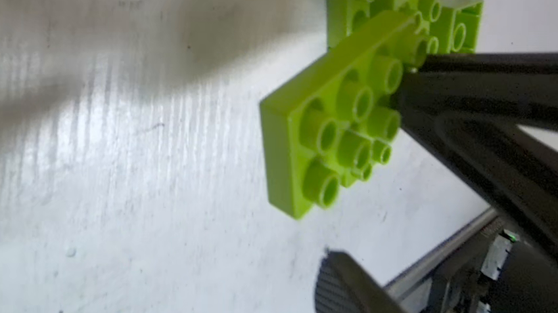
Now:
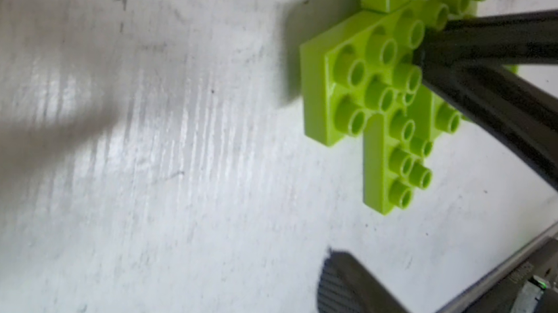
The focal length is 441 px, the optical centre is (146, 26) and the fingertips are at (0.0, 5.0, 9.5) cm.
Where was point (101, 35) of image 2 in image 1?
out of view
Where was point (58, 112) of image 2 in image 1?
[41, 64]
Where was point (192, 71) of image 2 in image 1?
[168, 28]
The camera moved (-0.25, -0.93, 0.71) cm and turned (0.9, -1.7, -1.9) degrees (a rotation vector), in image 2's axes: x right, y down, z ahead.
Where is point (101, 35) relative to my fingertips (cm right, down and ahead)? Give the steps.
Same point in image 1: out of view, so can't triangulate
Estimated depth ~ 10.8 cm
Right of the camera = (x - centre x) * depth / focal length = (101 - 146) * 10.8 / 441 = -1.1 cm
Down from the camera = (y - centre y) * depth / focal length = (35 - 26) * 10.8 / 441 = 0.2 cm
From the fingertips = (right, down, depth) - fingertips = (-1.1, 0.2, 10.8) - (0.0, 5.0, 9.5) = (-1.1, -4.8, 1.3) cm
Is that point where the fingertips would close? no
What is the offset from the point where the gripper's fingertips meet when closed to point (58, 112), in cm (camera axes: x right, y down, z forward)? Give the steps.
Same point in image 1: (41, 64)
Lens distortion: small, but non-square pixels can throw off triangulation
Estimated depth ~ 10.6 cm
Right of the camera ~ -2.1 cm
Down from the camera ~ 1.9 cm
From the fingertips = (right, down, depth) - fingertips = (-2.1, 1.9, 10.6) - (0.0, 5.0, 9.5) = (-2.1, -3.1, 1.1) cm
Is that point where the fingertips would close? no
